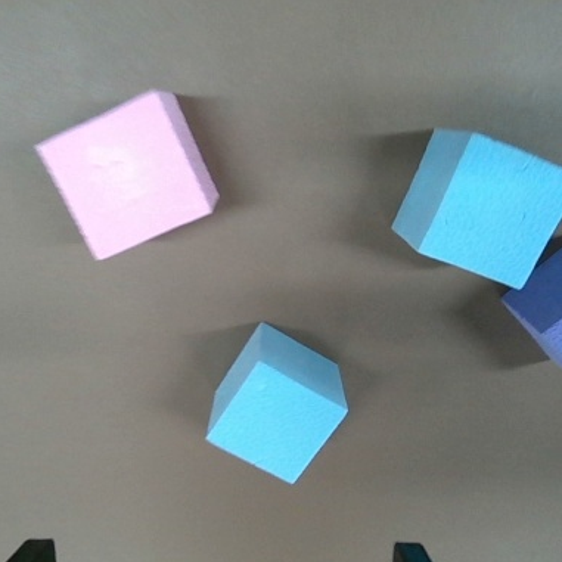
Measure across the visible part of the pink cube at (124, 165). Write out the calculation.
Actual size ~ 6.0 cm
Opposite edges: (102, 114), (155, 236)
Size in the image = sqrt((155 - 102)**2 + (236 - 114)**2) = 133 px
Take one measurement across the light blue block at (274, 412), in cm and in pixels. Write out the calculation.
Actual size ~ 7.9 cm
Opposite edges: (247, 460), (311, 350)
Size in the image = sqrt((311 - 247)**2 + (460 - 350)**2) = 127 px
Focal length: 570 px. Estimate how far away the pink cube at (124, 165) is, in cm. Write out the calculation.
Depth = focal length * actual size / size in the image = 570 * 6.0 / 133 = 25.7 cm
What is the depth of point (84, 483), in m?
0.417
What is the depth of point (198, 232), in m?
0.344
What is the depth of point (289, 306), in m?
0.363
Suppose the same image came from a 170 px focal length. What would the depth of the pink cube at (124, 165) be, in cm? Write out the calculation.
Depth = focal length * actual size / size in the image = 170 * 6.0 / 133 = 7.7 cm
